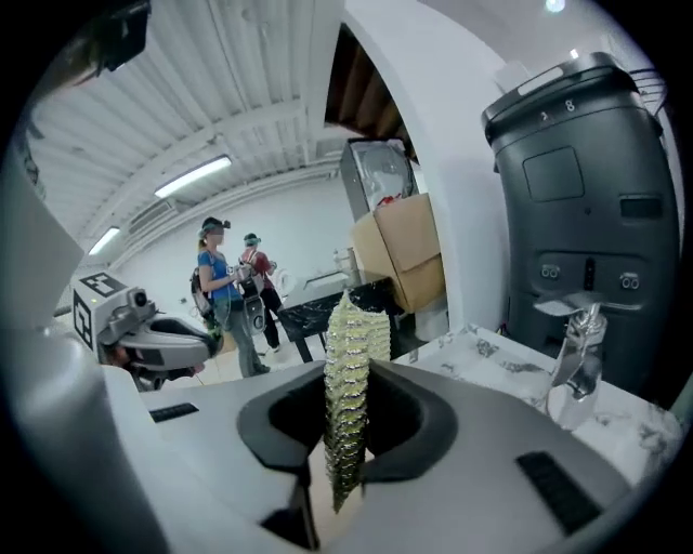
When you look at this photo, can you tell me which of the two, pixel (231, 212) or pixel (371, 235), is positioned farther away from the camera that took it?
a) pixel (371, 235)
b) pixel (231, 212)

b) pixel (231, 212)

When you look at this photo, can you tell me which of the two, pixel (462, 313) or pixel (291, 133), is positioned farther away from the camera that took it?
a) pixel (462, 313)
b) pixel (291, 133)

b) pixel (291, 133)

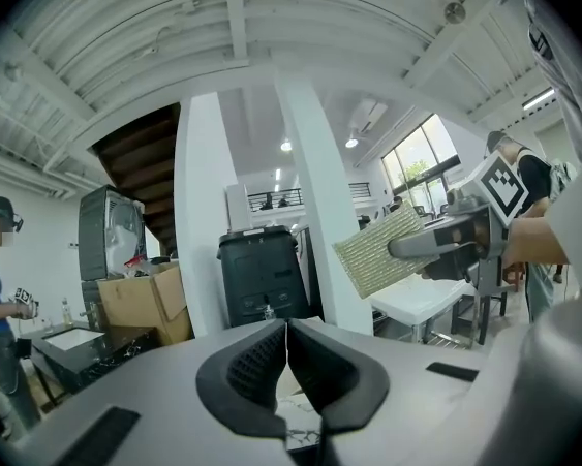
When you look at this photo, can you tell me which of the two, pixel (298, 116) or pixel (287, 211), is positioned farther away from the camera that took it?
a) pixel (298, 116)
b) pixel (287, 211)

b) pixel (287, 211)

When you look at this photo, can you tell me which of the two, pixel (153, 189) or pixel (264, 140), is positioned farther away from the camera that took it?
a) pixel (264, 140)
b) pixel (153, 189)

a) pixel (264, 140)

